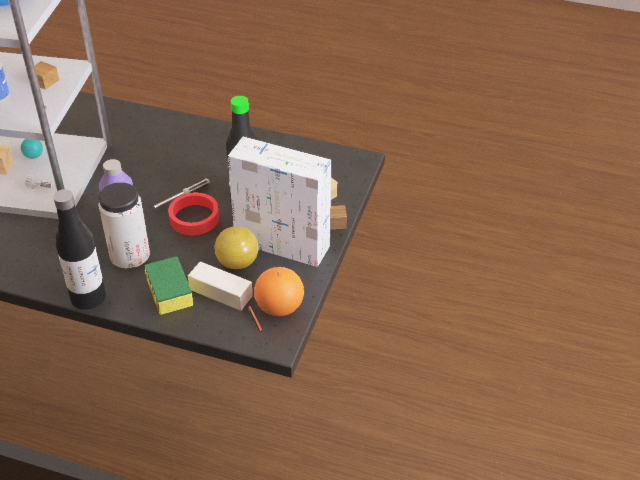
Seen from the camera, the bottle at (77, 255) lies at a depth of 4.9 feet.
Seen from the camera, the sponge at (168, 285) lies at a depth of 5.1 feet.
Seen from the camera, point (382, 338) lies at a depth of 8.6 feet.
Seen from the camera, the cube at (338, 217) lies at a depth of 5.6 feet.
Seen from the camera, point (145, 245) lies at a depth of 5.3 feet.
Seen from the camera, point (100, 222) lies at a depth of 5.7 feet.
